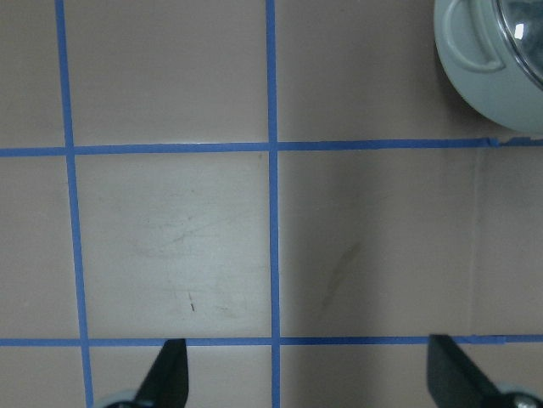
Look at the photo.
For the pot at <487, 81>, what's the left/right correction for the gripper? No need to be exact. Right by 18 cm.
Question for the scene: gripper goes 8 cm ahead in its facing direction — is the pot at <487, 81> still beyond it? Yes.
